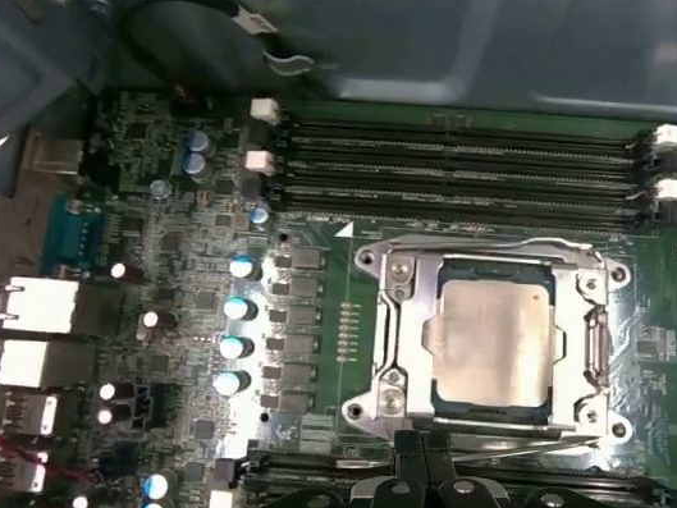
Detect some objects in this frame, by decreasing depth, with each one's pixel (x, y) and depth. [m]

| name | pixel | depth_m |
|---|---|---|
| black RAM slot | [469, 136] | 0.195 |
| black RAM slot | [451, 159] | 0.193 |
| black RAM slot | [403, 183] | 0.193 |
| black RAM slot | [565, 216] | 0.191 |
| black RAM slot | [520, 483] | 0.172 |

